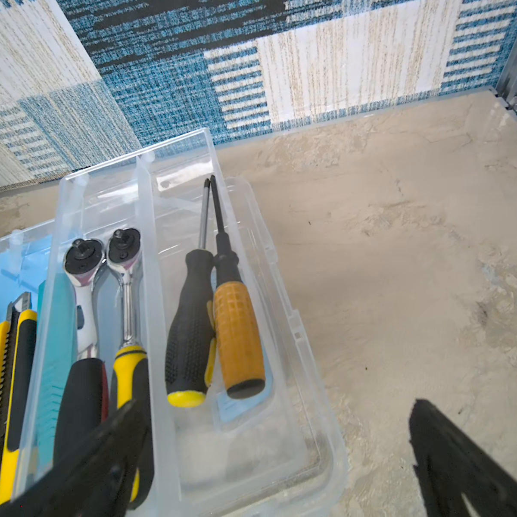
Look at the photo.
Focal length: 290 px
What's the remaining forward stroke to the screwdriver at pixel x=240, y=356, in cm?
4.1 centimetres
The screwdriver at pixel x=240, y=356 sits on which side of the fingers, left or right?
left
